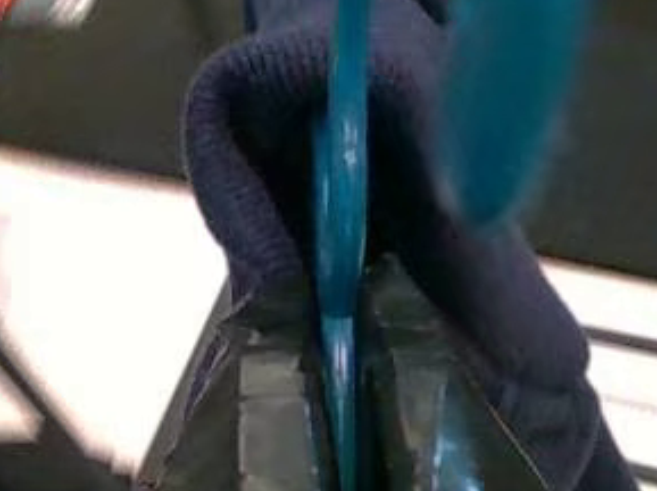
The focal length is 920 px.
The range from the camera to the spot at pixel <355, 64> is 8.8 centimeters.
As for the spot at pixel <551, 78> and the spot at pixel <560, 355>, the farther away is the spot at pixel <560, 355>.
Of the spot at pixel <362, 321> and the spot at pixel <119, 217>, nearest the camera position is the spot at pixel <362, 321>.
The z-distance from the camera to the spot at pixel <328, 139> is 9.2 centimeters.
